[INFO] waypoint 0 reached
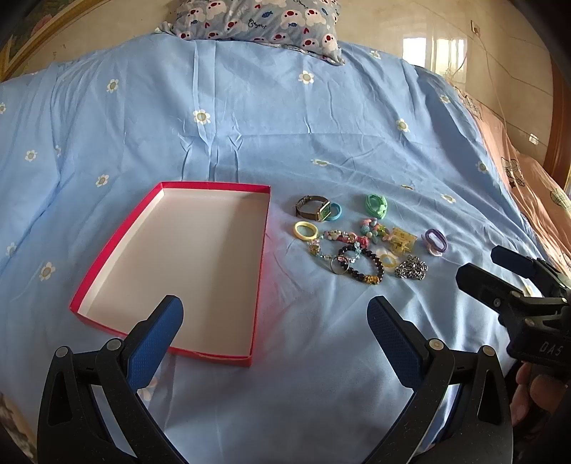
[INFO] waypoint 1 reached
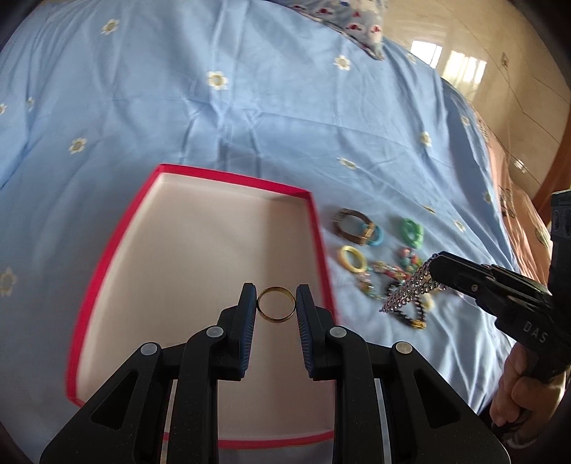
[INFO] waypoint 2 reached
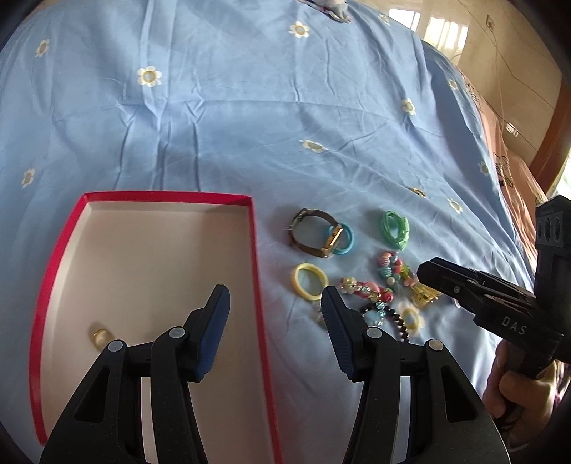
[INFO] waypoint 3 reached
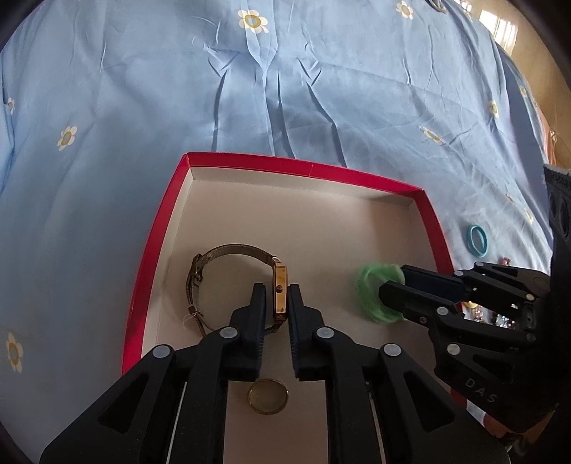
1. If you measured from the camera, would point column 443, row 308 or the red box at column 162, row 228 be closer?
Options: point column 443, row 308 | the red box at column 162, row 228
point column 443, row 308
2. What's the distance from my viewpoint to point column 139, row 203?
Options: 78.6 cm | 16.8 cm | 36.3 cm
16.8 cm
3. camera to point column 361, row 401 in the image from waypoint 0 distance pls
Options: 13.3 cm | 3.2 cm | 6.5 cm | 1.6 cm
13.3 cm
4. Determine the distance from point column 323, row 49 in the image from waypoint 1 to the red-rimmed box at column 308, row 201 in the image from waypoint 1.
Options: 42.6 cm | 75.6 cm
42.6 cm
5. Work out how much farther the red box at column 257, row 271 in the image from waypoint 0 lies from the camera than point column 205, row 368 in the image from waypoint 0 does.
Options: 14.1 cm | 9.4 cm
9.4 cm
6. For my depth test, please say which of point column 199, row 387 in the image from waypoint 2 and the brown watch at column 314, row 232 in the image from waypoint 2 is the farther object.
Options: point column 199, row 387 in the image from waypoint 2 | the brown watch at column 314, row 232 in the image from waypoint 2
the brown watch at column 314, row 232 in the image from waypoint 2
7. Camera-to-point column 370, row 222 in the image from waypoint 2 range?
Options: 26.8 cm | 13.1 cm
26.8 cm
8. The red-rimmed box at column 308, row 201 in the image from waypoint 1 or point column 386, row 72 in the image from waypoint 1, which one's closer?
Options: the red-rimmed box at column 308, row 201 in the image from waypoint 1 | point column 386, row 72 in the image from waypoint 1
the red-rimmed box at column 308, row 201 in the image from waypoint 1
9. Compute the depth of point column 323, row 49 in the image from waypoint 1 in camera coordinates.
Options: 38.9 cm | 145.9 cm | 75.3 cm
38.9 cm
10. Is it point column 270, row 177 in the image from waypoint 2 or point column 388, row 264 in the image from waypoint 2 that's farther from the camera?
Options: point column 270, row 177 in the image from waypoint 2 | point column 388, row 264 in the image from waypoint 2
point column 270, row 177 in the image from waypoint 2
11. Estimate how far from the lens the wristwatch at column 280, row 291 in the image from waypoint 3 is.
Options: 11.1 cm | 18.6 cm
11.1 cm
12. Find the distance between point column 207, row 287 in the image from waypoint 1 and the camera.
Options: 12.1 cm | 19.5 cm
19.5 cm
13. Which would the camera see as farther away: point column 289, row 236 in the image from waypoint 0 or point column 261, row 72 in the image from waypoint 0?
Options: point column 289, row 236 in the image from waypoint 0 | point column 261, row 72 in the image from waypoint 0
point column 261, row 72 in the image from waypoint 0
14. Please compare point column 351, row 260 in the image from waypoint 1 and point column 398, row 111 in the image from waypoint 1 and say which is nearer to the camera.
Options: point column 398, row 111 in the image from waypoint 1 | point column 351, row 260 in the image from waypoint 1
point column 351, row 260 in the image from waypoint 1
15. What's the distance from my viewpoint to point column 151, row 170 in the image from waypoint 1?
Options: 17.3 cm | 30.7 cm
30.7 cm
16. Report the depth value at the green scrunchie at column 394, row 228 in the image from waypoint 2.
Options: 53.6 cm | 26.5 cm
26.5 cm
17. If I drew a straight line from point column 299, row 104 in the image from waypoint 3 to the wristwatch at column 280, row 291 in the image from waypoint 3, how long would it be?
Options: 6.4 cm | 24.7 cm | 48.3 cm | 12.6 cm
24.7 cm
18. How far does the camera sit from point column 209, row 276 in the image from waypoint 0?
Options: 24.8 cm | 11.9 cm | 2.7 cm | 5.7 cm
24.8 cm
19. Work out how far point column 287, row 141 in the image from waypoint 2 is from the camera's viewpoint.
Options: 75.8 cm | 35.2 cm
35.2 cm
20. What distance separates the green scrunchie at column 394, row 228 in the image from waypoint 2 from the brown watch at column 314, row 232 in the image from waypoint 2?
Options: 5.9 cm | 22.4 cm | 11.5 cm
11.5 cm
